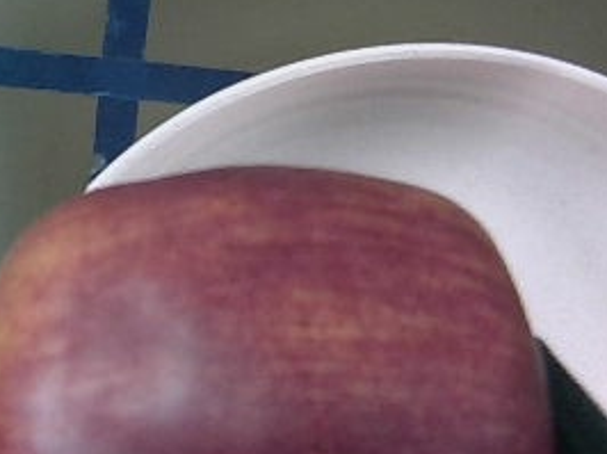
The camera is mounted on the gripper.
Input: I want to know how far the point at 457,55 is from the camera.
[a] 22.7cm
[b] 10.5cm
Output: [a] 22.7cm
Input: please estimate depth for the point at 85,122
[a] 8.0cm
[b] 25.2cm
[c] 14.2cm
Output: [b] 25.2cm
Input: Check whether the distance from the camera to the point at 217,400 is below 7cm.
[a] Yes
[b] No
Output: [b] No
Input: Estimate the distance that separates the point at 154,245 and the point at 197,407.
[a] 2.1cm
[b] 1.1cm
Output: [a] 2.1cm
